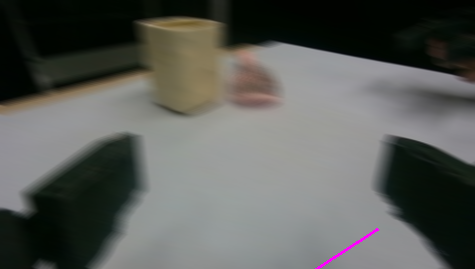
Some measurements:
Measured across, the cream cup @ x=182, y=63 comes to 9.8 cm.
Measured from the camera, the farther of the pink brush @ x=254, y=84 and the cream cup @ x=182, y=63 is the pink brush.
